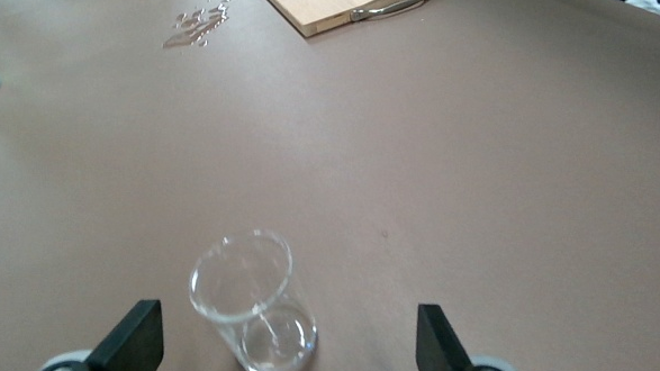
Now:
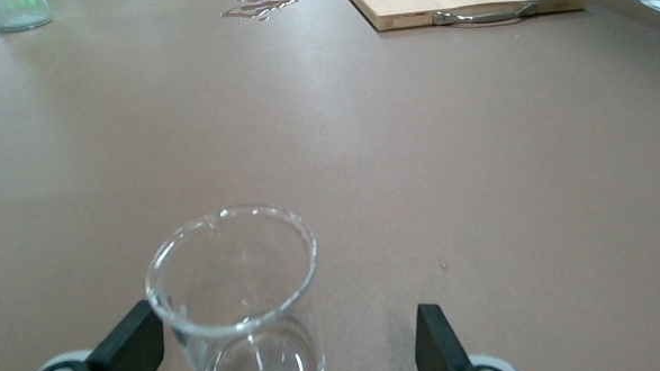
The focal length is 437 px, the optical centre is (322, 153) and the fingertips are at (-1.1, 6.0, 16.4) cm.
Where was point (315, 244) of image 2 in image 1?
[289, 249]
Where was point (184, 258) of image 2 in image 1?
[207, 276]
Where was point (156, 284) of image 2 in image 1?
[196, 298]
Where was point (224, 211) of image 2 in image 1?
[225, 240]
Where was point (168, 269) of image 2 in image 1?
[199, 286]
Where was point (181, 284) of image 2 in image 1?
[204, 293]
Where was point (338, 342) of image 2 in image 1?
[322, 305]
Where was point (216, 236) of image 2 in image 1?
[223, 256]
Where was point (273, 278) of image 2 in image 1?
[267, 273]
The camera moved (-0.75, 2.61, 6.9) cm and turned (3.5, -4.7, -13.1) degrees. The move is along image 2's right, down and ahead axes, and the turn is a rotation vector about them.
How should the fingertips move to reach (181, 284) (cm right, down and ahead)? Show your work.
Same point in image 1: (204, 293)
Lens distortion: small
Without the rotation = (204, 293) rotated by (-3.5, 4.7, 13.1) degrees = (208, 293)
Disparity in x = 208 − 181 = 27 px
Pixels from centre = 208 − 322 = -114 px
Depth = (focal length × move right − pixels from centre × move ahead) / disparity = (437 × (-0.75) − (-114) × 6.9) / 27 = (-327.75 − (-786.6)) / 27 = 458.85 / 27 = 17.0 cm
Right of the camera = (x − centre x) × depth / focal length = (181 − 322) × 17.0 / 437 = -5.5 cm
Down from the camera = (y − centre y) × depth / focal length = (284 − 153) × 17.0 / 437 = 5.1 cm
From the fingertips = (right, down, depth) − fingertips = (-5.5, 5.1, 17.0) − (-1.1, 6.0, 16.4) = (-4.4, -0.9, 0.6) cm
Between the fingers? maybe
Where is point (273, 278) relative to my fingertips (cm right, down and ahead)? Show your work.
Same point in image 1: (267, 273)
Lens distortion: small
Without the rotation = (267, 273) rotated by (-3.5, 4.7, 13.1) degrees = (273, 289)
Disparity in y = 289 − 278 = 11 px
Pixels from centre = 289 − 153 = 136 px
Depth = (focal length × move down − pixels from centre × move ahead) / disparity = (437 × 2.61 − 136 × 6.9) / 11 = (1140.57 − 938.4) / 11 = 202.17 / 11 = 18.4 cm
Right of the camera = (x − centre x) × depth / focal length = (273 − 322) × 18.4 / 437 = -2.1 cm
Down from the camera = (y − centre y) × depth / focal length = (278 − 153) × 18.4 / 437 = 5.3 cm
From the fingertips = (right, down, depth) − fingertips = (-2.1, 5.3, 18.4) − (-1.1, 6.0, 16.4) = (-1.0, -0.7, 2.0) cm
Between the fingers? no
